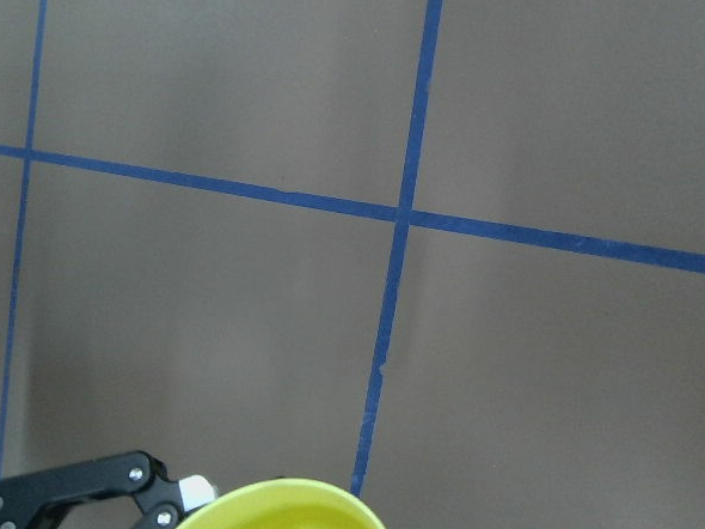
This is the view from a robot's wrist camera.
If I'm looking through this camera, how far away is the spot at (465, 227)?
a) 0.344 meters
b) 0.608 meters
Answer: a)
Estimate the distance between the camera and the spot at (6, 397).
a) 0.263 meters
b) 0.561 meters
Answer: b)
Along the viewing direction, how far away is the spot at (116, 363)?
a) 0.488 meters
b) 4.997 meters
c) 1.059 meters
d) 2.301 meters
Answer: a)
